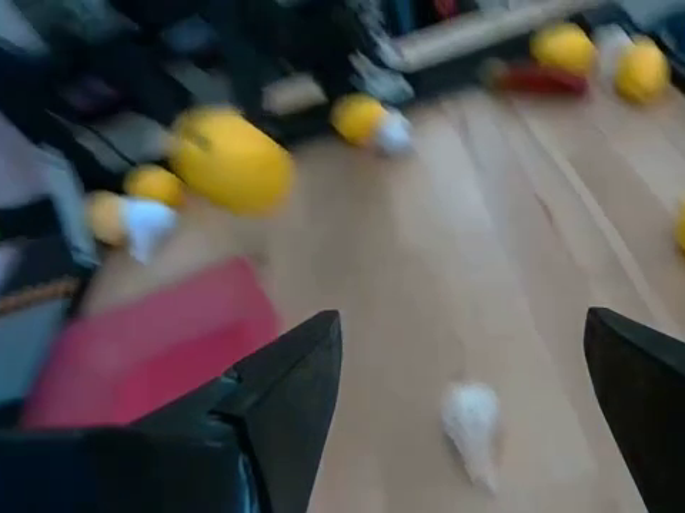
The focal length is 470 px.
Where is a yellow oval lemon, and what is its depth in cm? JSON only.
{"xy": [233, 164], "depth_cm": 23.1}
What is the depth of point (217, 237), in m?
0.552
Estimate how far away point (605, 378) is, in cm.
9.5
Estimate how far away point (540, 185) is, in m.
0.462
